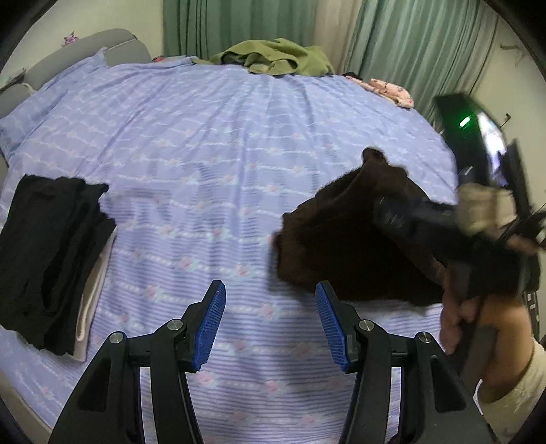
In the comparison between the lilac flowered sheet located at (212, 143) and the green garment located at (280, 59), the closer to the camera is the lilac flowered sheet.
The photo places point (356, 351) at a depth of 64 mm.
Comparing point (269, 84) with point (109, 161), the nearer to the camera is point (109, 161).
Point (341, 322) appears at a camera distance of 79 mm.
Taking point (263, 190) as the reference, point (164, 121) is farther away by 93 mm.
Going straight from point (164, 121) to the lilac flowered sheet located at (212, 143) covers 195 mm.
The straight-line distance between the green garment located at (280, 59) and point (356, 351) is 1087 mm.
